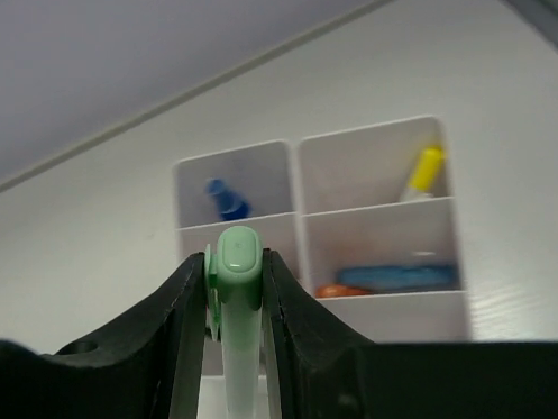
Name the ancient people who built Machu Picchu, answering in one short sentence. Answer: Machu Picchu was built by the Inca.
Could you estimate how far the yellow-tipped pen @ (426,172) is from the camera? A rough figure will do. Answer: Approx. 30 centimetres
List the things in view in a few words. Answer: Black gripper, pale green pen-like object, white divided tray, small colourful items
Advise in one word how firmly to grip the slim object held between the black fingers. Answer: Gently
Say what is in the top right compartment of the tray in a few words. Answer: A yellow and white pen-like object
